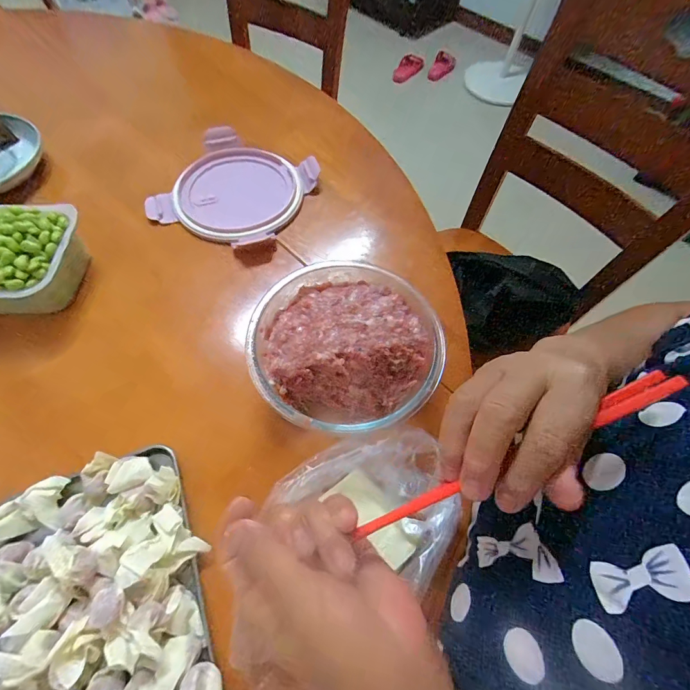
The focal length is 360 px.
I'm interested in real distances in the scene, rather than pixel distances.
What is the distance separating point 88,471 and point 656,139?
842 millimetres

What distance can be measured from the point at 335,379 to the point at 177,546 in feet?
0.583

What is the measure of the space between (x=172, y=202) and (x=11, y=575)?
0.403 meters

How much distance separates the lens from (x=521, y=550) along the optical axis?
0.753 ft

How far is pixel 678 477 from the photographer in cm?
19.4

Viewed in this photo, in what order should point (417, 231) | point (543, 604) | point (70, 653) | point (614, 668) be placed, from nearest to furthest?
point (614, 668), point (543, 604), point (70, 653), point (417, 231)

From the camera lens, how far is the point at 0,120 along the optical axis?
1.644 ft

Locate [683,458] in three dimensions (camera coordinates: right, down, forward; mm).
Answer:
(185, 62, 199)

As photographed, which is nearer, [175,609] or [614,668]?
[614,668]

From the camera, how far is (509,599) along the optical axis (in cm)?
21.3

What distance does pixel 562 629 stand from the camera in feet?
0.617

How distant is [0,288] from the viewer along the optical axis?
1.125 ft

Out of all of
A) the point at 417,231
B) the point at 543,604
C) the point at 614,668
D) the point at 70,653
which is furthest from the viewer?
the point at 417,231

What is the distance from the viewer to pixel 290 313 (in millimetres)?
342

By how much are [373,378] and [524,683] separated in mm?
212

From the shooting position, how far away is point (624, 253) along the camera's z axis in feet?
2.246

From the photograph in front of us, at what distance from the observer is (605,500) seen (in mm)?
211

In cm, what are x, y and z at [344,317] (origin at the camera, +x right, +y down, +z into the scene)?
(-0.1, -2.5, 33.3)

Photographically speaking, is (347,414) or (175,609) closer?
(175,609)

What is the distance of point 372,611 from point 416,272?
1.097ft

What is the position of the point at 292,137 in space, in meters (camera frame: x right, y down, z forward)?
(-0.079, -0.313, 0.546)

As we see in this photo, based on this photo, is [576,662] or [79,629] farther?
[79,629]

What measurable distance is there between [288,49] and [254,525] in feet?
3.672
